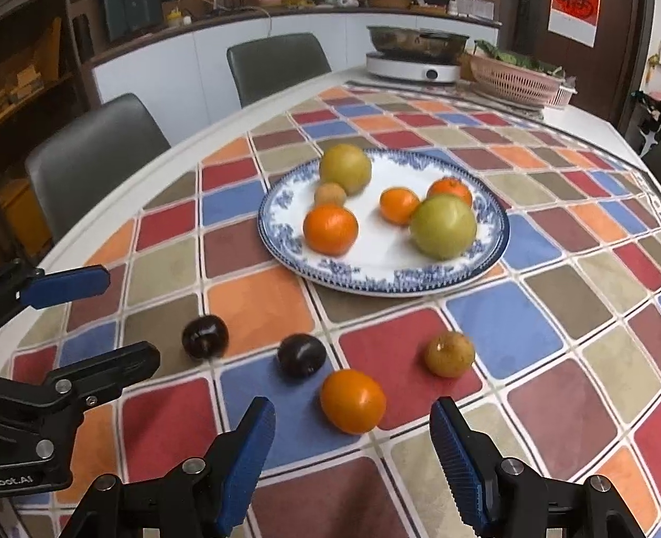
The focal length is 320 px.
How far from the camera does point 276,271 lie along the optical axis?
24.1cm

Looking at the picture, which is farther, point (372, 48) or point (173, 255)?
point (372, 48)

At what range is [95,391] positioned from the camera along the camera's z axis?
0.303 feet

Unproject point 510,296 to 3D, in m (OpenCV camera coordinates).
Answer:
(0.131, 0.017, 0.209)

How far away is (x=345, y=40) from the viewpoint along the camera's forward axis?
162.1cm

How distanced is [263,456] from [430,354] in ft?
0.345

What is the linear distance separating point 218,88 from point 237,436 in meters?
1.273

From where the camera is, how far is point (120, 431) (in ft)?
0.506

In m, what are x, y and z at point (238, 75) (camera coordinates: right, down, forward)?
(-0.251, -0.524, 0.732)

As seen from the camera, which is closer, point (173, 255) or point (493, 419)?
point (493, 419)

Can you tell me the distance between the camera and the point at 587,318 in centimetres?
18.9

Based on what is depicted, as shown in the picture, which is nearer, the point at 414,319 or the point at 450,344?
the point at 450,344

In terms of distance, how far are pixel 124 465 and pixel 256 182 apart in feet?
0.968

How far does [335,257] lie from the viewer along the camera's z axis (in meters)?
0.235

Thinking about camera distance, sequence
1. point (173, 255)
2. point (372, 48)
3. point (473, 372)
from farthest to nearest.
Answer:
point (372, 48) → point (173, 255) → point (473, 372)

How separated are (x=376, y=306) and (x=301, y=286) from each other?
0.181ft

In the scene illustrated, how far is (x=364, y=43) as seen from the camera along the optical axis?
163.9 cm

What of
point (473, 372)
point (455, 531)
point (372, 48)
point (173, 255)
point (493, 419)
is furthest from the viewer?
point (372, 48)

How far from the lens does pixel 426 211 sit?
21.5 centimetres

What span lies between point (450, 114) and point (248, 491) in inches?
23.47

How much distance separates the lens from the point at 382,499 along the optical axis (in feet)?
0.411

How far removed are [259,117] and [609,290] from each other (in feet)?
1.852

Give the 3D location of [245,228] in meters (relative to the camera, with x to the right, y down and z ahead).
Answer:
(-0.076, -0.038, 0.284)
